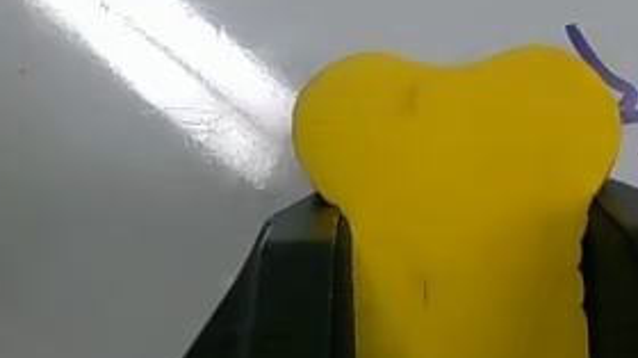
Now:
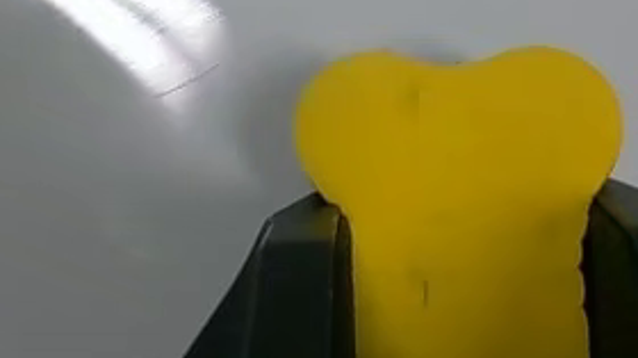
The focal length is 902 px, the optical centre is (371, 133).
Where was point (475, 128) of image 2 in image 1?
moved
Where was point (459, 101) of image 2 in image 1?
moved
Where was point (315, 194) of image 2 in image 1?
on the gripper
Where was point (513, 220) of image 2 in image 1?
moved
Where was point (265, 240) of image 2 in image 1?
on the gripper
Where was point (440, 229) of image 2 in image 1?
moved
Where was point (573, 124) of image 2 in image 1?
moved
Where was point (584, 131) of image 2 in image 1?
moved
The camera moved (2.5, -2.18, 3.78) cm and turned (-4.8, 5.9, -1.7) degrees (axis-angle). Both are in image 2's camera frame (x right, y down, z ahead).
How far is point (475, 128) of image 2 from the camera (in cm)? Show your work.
In image 1: it moved, so can't triangulate
Depth ≈ 9.6 cm
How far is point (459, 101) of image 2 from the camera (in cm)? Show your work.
In image 1: it moved, so can't triangulate
Depth ≈ 9.7 cm
